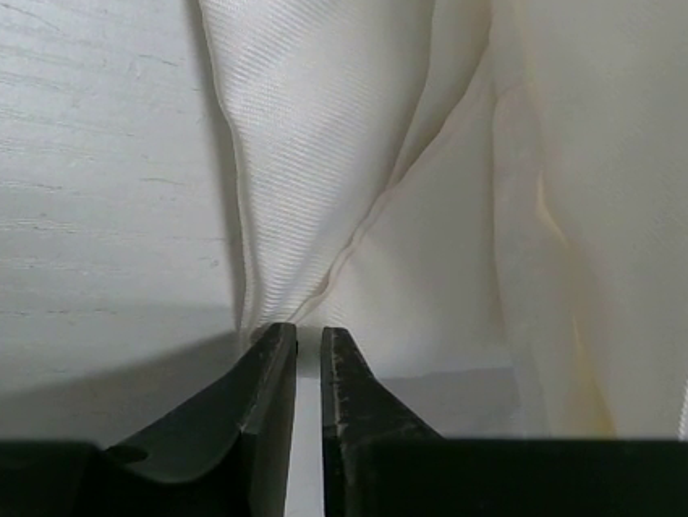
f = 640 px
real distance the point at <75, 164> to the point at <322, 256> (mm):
60
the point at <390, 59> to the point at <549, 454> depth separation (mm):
113
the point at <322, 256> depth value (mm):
148
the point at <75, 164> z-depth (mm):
106
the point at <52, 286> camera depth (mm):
109
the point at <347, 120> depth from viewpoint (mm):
141
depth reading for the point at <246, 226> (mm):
133
